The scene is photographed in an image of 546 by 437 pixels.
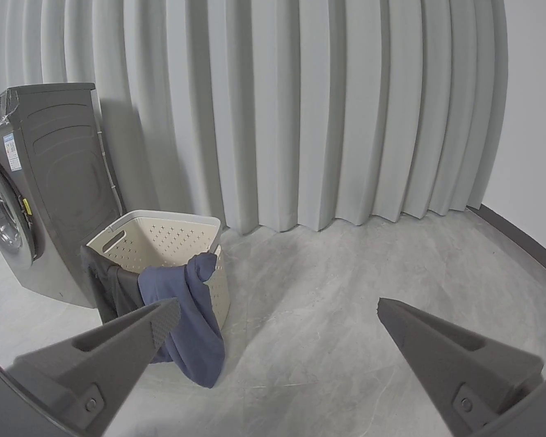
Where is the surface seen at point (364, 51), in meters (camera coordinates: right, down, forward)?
(0.401, -0.713, 0.716)

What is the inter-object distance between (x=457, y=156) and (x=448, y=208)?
34.7 cm

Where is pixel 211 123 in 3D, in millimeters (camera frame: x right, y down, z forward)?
(-277, -419, 871)

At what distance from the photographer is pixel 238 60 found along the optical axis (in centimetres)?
71.2

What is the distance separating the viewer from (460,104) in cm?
81.7

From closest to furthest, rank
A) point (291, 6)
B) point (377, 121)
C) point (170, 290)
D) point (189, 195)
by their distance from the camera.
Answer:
point (170, 290) < point (291, 6) < point (377, 121) < point (189, 195)

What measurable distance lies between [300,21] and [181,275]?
3.346ft

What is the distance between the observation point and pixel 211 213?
3.407 feet

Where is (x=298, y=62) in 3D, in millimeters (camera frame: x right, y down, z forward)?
(109, -657, 757)

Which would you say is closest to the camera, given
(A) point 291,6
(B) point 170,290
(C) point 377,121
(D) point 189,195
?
(B) point 170,290

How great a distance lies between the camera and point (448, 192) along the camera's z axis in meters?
1.084

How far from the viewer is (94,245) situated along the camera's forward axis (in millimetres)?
518

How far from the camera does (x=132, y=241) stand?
0.676 meters

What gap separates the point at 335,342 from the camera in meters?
0.621

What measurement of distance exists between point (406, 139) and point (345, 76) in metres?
0.430

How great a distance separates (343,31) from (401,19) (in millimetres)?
305

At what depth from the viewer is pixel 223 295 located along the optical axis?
26.29 inches

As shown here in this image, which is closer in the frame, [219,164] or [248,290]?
[248,290]

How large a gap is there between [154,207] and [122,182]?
0.676 feet

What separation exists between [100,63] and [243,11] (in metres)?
0.672

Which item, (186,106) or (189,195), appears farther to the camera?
(189,195)

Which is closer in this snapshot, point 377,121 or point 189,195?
point 377,121

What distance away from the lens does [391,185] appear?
3.456ft
